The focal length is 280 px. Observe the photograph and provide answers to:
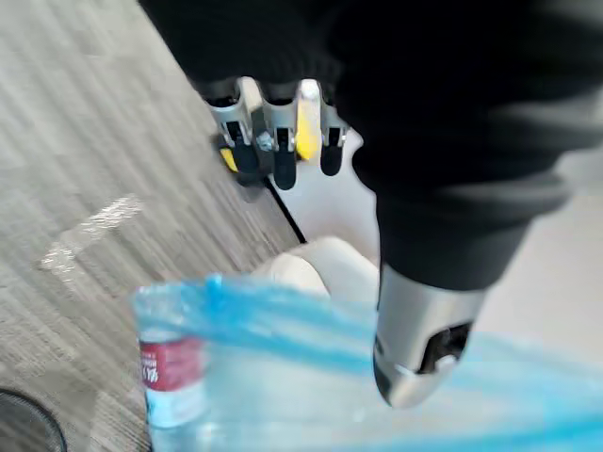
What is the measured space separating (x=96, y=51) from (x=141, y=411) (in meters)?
1.058

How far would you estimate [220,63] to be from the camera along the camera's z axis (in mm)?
72

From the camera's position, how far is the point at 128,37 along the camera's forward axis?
3.463 feet

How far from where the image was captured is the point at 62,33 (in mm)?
798

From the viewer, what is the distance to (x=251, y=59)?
68mm

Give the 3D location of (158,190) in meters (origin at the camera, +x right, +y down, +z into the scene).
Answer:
(-0.503, -0.146, 0.953)

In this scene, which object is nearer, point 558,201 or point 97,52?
point 558,201

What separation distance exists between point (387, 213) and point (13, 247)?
770 mm

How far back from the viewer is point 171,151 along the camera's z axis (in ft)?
3.546

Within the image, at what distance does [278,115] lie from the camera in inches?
5.38

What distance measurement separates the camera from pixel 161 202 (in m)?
0.949

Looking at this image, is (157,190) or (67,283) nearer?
(67,283)

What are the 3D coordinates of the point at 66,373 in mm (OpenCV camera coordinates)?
(-484, 278, 564)

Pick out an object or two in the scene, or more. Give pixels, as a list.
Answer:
- bag (282, 378)
- red label (170, 379)

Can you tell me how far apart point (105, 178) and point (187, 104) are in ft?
2.195

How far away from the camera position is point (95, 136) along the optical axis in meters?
0.802

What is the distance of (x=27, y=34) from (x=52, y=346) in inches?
30.29
